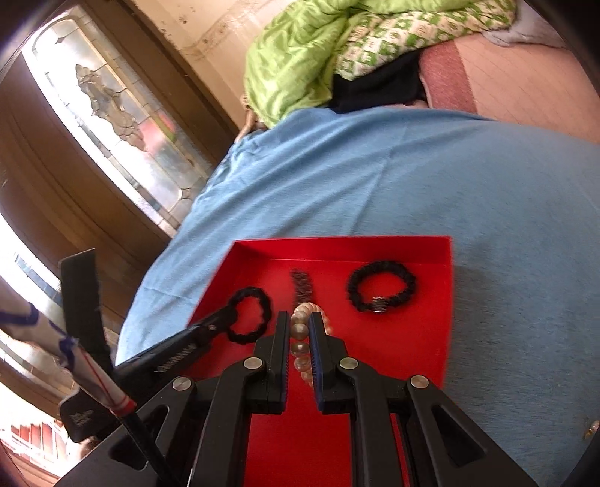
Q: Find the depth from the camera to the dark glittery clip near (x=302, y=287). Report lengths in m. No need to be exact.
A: approximately 0.22 m
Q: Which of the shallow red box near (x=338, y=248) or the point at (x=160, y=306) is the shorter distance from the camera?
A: the shallow red box near (x=338, y=248)
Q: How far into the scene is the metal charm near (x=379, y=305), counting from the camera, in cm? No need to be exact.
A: approximately 17 cm
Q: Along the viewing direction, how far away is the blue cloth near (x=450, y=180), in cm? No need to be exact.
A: approximately 22 cm
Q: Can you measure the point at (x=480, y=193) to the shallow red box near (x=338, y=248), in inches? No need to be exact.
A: approximately 7 in
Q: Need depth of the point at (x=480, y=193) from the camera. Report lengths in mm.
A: approximately 188 mm
